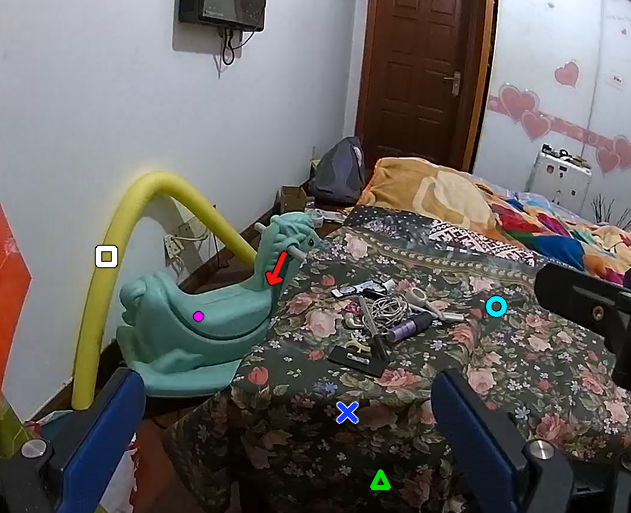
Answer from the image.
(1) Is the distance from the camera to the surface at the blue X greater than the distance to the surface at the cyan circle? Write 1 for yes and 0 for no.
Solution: 0
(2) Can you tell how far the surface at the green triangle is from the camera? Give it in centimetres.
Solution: The depth is 39.0cm.
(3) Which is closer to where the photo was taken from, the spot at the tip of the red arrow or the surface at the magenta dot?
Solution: The surface at the magenta dot is closest.
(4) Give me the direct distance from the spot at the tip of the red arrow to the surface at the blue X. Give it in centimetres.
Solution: About 64.0cm apart.
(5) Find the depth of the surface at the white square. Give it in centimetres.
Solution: Looks like 81.6cm.
